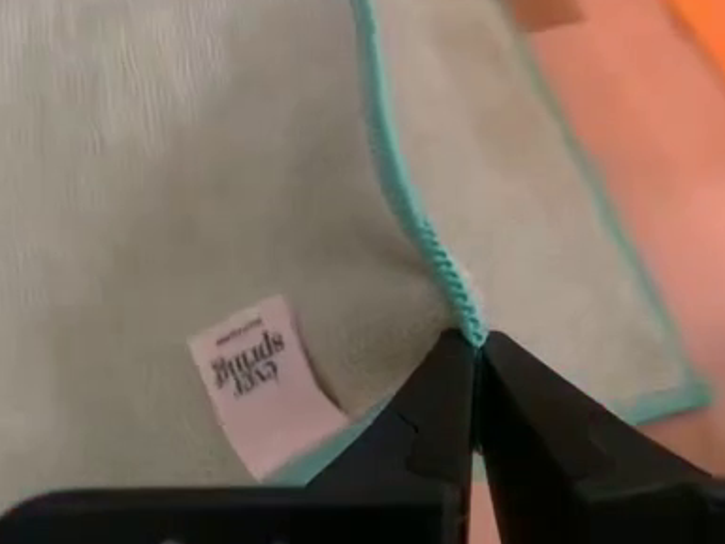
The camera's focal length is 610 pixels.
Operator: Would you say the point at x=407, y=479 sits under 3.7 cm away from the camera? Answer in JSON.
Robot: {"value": false}
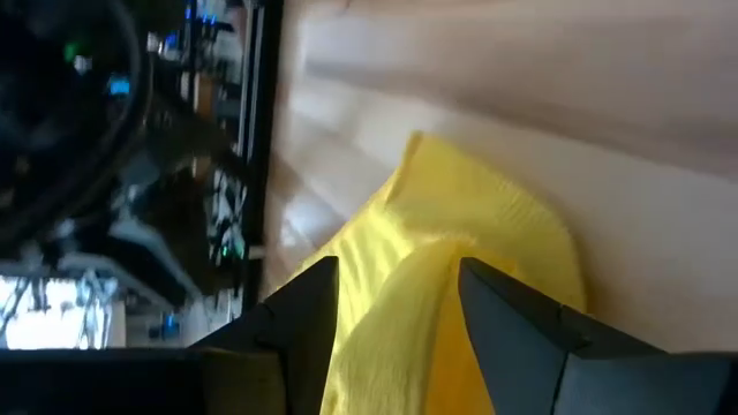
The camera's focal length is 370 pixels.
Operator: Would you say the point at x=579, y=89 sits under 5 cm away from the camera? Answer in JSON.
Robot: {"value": false}
